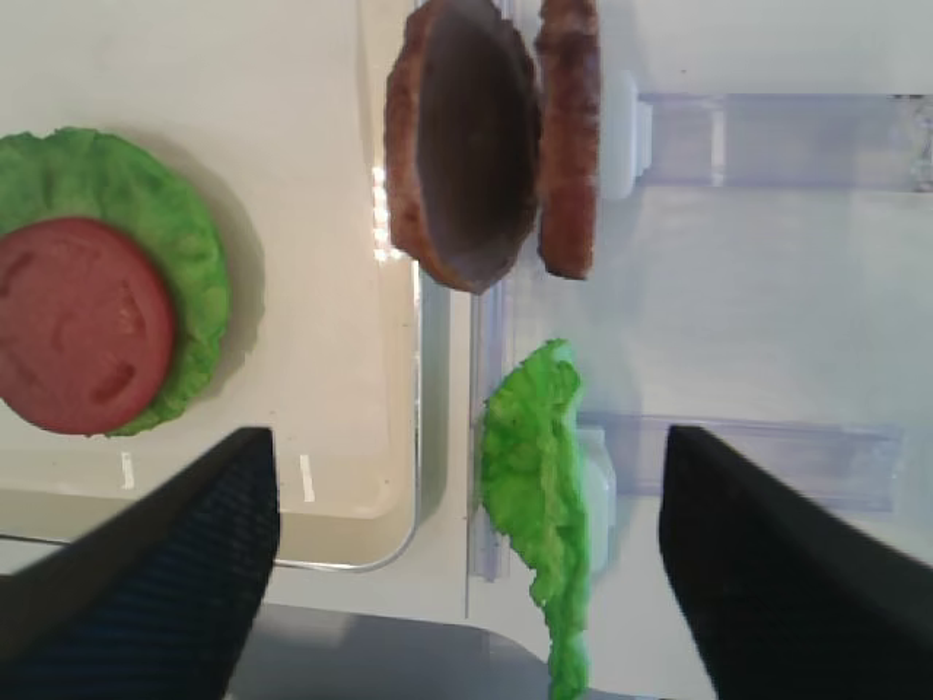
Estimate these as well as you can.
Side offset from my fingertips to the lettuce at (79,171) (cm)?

left 14.6 cm

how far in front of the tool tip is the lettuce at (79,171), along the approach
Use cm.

about 16.9 cm

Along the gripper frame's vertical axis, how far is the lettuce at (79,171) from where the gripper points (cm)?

up 2.3 cm

